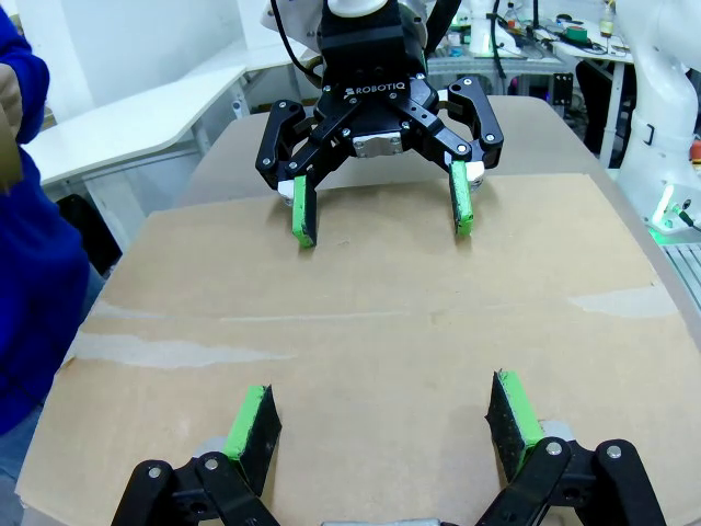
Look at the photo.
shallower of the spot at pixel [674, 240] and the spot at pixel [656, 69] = spot at pixel [656, 69]
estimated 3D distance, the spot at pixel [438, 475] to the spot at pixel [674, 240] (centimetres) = 64
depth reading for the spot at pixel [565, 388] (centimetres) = 14
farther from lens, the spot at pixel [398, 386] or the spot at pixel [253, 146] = spot at pixel [253, 146]
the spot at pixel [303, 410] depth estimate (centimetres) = 15
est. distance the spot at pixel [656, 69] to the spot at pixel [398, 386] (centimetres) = 61
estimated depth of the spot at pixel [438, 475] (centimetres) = 12
